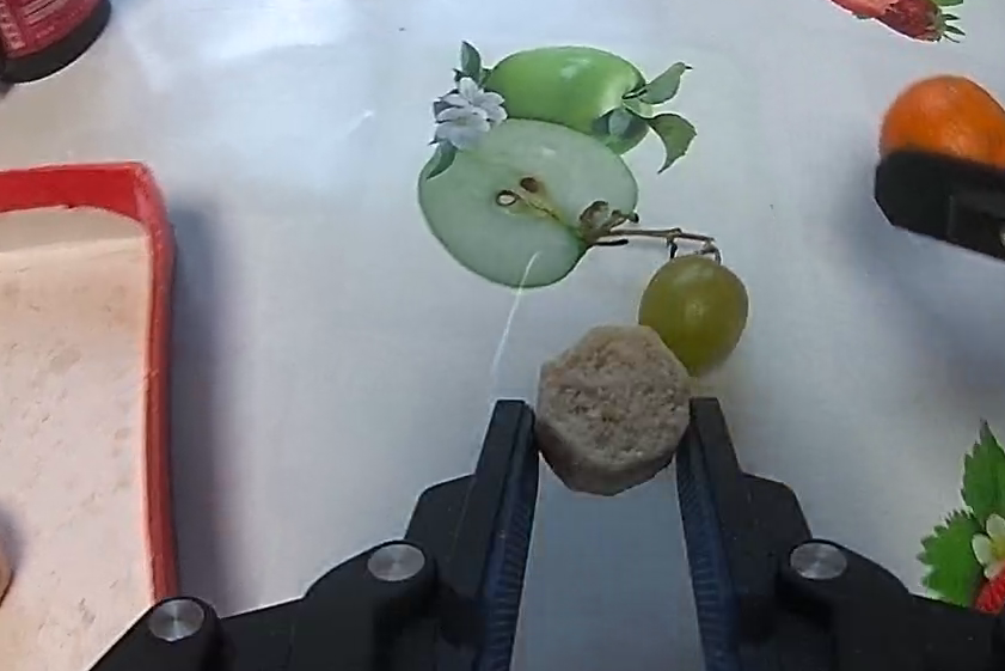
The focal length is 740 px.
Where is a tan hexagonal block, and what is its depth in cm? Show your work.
Location: (614, 425)
Opposite edges: (545, 460), (680, 361)
Size in pixels = sqrt((680 - 545)**2 + (460 - 361)**2) = 167 px
Actual size ~ 2.6 cm
Distance = focal length * actual size / size in pixels = 740 * 2.6 / 167 = 11.5 cm
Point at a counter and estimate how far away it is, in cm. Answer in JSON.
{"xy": [761, 72], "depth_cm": 24.7}
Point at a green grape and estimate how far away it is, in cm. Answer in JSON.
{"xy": [696, 311], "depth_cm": 16.8}
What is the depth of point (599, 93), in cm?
23.2
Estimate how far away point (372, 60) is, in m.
0.230
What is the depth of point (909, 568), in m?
0.157
